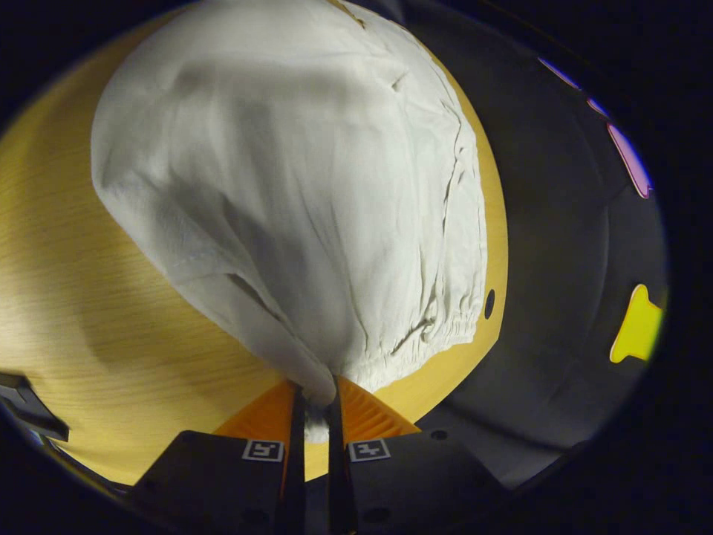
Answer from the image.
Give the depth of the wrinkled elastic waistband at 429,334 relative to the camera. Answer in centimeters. 18.9
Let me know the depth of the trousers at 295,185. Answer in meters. 0.119
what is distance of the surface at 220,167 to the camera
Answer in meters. 0.091
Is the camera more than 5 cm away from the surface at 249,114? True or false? true
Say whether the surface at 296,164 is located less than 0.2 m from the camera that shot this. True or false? true
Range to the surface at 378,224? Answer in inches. 6.1
